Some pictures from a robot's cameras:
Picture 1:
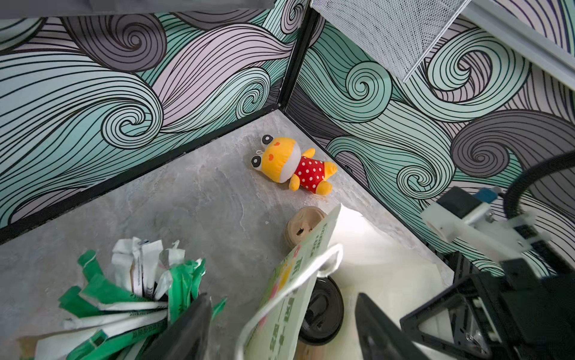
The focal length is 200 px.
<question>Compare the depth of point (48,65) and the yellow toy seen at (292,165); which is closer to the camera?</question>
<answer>Point (48,65).</answer>
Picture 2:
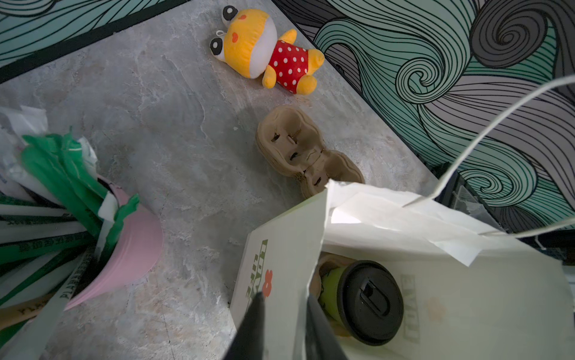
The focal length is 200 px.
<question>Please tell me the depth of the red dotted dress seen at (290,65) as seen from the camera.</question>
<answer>Approximately 393 mm.</answer>
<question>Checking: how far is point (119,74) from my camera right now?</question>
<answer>Approximately 337 mm.</answer>
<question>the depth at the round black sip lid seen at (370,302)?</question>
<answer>Approximately 238 mm.</answer>
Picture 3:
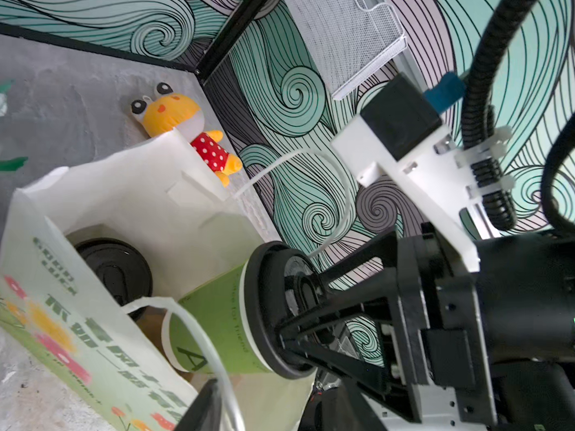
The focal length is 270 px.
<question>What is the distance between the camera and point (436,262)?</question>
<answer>Approximately 131 mm.</answer>
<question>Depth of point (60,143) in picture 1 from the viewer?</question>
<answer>Approximately 326 mm.</answer>
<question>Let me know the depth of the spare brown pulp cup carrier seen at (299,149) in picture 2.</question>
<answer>Approximately 386 mm.</answer>
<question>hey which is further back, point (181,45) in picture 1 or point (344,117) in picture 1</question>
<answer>Point (344,117) in picture 1.</answer>
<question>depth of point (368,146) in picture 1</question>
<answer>Approximately 639 mm.</answer>
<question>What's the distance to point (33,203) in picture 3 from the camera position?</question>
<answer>Approximately 130 mm.</answer>
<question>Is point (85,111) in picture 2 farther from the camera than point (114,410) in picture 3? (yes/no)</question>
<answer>Yes.</answer>
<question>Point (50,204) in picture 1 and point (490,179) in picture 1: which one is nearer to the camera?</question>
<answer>Point (50,204) in picture 1.</answer>
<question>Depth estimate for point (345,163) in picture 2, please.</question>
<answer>Approximately 370 mm.</answer>
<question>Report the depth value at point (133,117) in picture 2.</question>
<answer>Approximately 327 mm.</answer>
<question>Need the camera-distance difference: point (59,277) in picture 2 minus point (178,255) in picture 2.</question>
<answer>Approximately -141 mm.</answer>
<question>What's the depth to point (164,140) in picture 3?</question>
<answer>Approximately 234 mm.</answer>
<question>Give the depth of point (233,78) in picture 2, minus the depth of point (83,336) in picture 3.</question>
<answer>225 mm.</answer>
